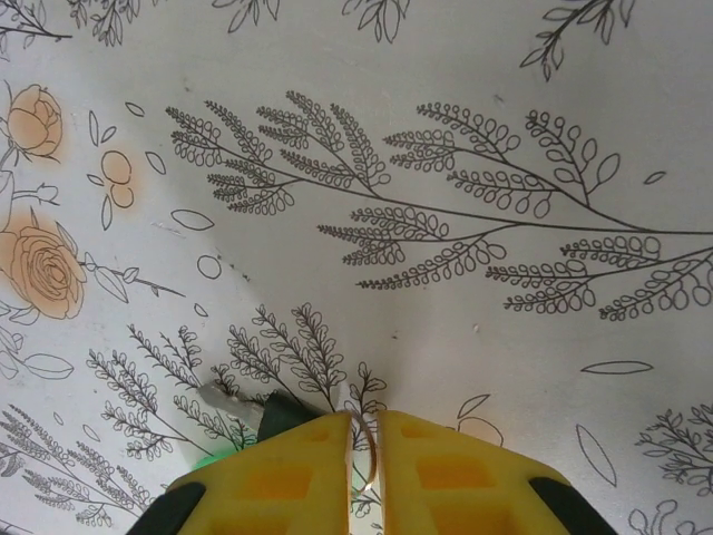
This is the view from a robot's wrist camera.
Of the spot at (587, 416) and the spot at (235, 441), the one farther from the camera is the spot at (235, 441).
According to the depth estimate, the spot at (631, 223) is 70 mm from the camera.
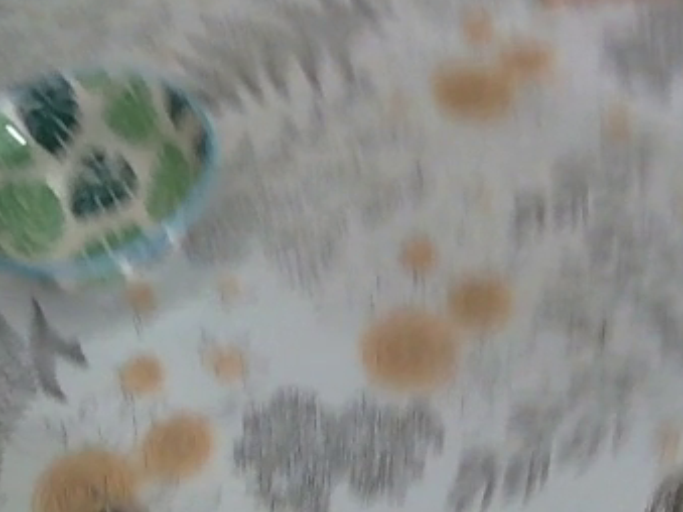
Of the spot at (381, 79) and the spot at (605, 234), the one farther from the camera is the spot at (381, 79).
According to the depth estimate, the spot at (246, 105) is 445 mm from the camera.
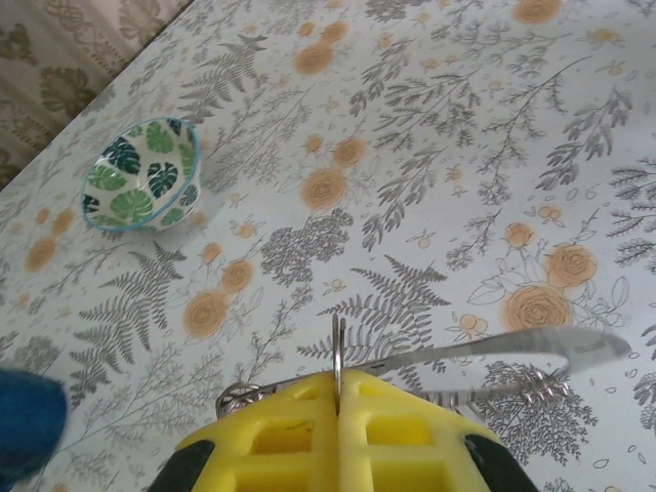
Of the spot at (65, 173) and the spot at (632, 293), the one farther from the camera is the spot at (65, 173).
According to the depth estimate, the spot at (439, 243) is 297 mm from the camera.
